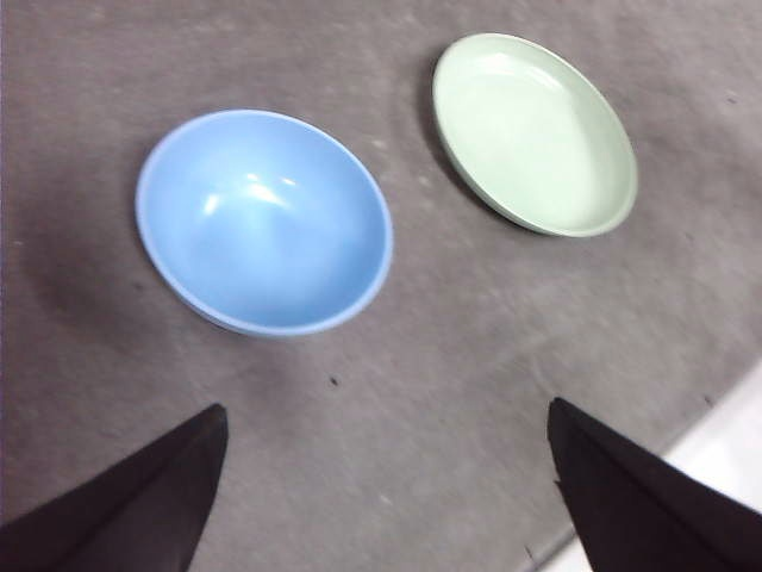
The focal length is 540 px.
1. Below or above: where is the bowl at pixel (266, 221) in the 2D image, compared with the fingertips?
above
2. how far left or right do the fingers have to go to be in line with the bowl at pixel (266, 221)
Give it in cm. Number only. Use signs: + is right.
-8.0
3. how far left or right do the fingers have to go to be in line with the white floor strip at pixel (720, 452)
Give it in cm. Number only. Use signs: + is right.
+26.2
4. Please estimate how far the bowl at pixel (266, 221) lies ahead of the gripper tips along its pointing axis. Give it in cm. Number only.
23.2
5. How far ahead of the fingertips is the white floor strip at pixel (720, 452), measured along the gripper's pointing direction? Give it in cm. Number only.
25.4
